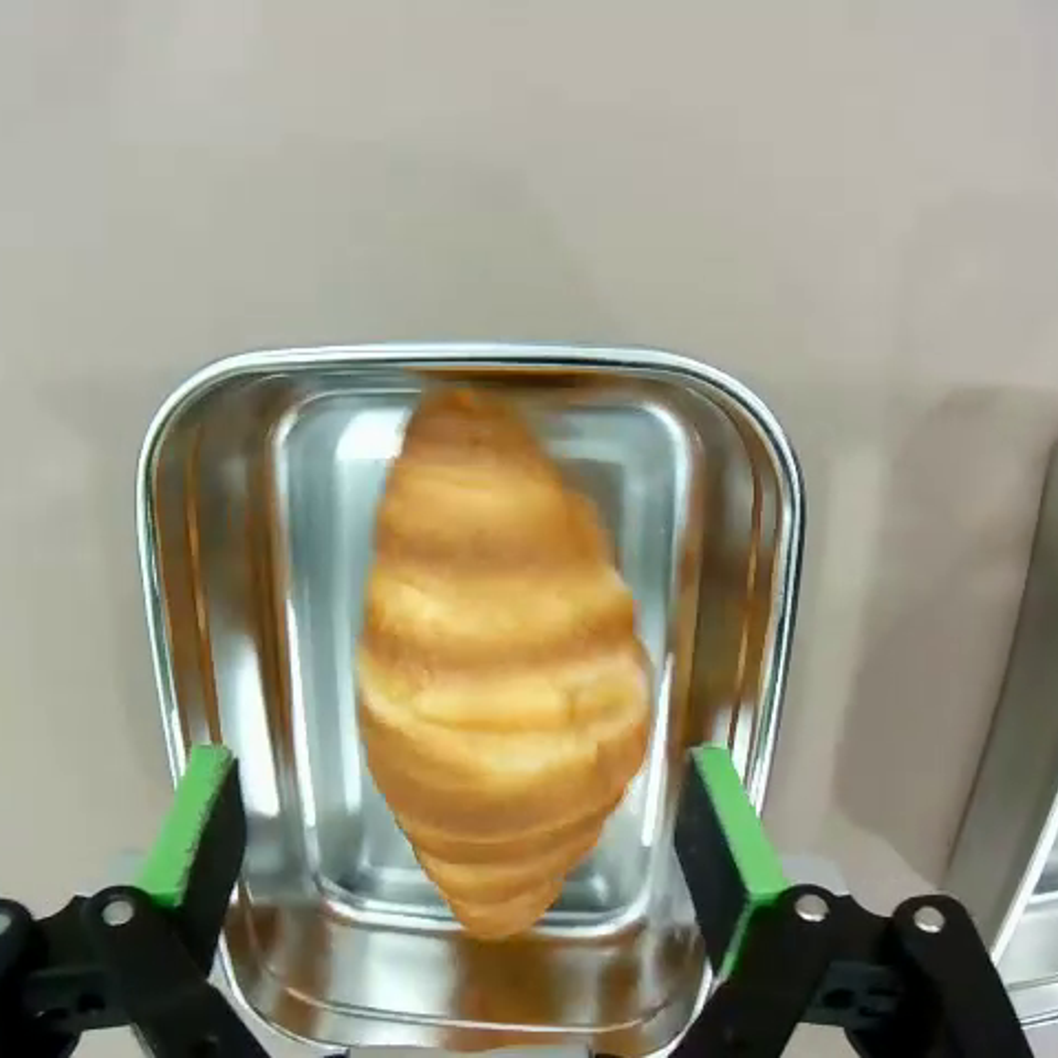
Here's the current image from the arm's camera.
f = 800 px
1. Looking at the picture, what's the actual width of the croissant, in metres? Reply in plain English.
0.060 meters wide.
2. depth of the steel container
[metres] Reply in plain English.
Maybe 0.153 meters.
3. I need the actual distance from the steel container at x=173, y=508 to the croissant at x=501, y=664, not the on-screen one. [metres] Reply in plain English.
That's roughly 0.072 meters.
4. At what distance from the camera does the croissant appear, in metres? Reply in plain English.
About 0.151 meters.
